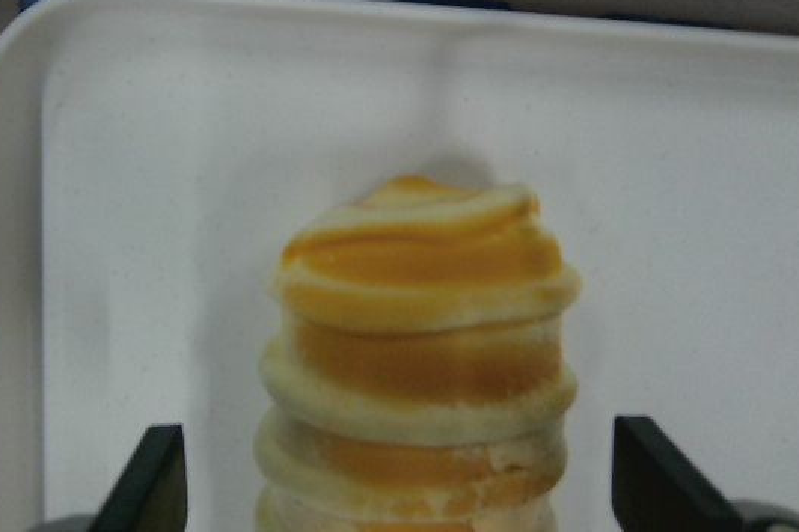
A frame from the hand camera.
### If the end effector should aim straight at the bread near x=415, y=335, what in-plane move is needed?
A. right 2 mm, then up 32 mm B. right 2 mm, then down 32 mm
A

